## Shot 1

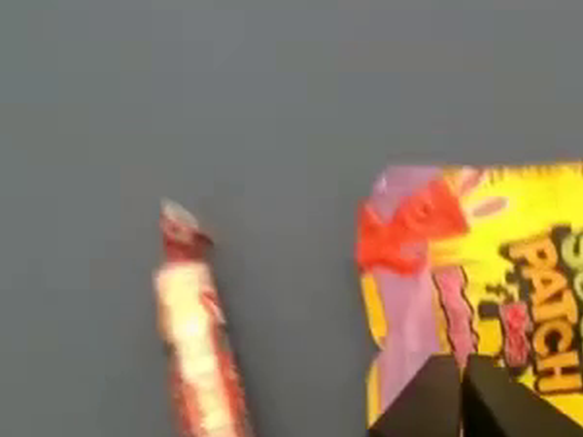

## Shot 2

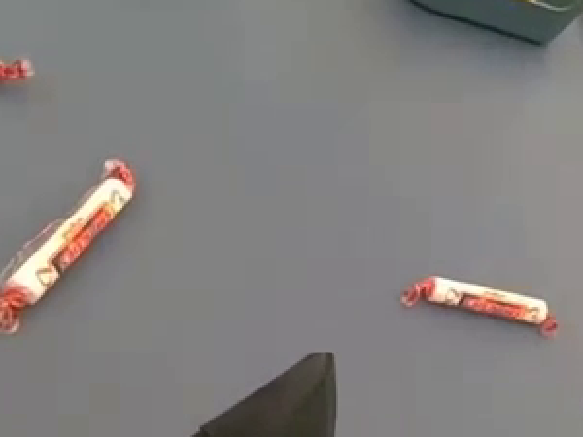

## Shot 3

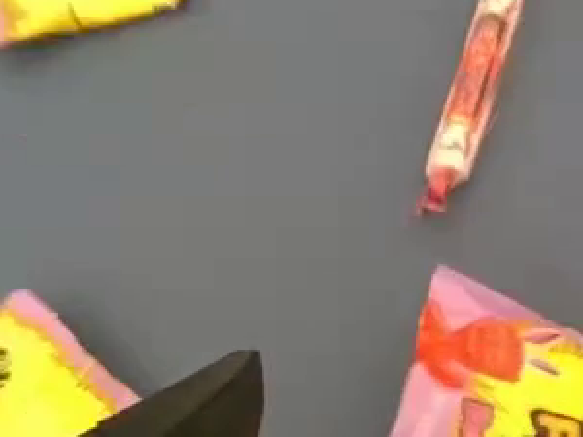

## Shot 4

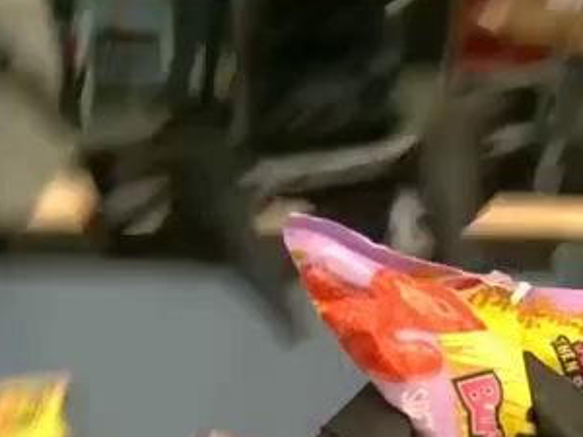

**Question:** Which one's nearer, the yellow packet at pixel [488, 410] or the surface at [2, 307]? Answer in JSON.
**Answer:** {"estimate": "yellow packet at pixel [488, 410]"}

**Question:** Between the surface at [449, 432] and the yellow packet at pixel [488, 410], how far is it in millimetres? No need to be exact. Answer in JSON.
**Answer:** {"estimate_mm": 7}

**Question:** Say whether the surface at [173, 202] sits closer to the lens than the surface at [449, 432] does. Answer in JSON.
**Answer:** {"estimate": false}

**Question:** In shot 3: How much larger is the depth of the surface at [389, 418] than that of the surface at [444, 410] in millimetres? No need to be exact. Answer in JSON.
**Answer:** {"estimate_mm": 26}

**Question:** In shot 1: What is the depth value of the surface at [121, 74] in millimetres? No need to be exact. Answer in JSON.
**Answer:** {"estimate_mm": 169}

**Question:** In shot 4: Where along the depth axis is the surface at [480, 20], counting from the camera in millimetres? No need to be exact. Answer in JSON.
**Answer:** {"estimate_mm": 3557}

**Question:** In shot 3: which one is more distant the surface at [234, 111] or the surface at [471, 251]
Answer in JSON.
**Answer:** {"estimate": "surface at [234, 111]"}

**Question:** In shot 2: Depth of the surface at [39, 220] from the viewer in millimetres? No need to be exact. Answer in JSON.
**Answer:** {"estimate_mm": 270}

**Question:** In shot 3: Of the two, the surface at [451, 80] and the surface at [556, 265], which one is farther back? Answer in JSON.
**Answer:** {"estimate": "surface at [451, 80]"}

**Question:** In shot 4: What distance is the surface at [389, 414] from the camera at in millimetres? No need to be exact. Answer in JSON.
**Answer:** {"estimate_mm": 77}

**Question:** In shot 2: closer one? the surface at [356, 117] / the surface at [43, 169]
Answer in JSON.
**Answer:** {"estimate": "surface at [43, 169]"}

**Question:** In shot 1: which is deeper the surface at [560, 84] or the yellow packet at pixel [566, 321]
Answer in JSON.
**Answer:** {"estimate": "surface at [560, 84]"}

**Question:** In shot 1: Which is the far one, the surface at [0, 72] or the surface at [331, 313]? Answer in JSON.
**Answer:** {"estimate": "surface at [0, 72]"}

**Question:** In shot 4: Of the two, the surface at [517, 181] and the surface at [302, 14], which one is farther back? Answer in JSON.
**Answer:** {"estimate": "surface at [517, 181]"}

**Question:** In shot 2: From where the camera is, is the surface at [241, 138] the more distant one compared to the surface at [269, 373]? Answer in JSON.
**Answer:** {"estimate": true}

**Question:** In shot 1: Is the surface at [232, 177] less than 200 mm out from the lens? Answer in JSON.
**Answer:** {"estimate": true}

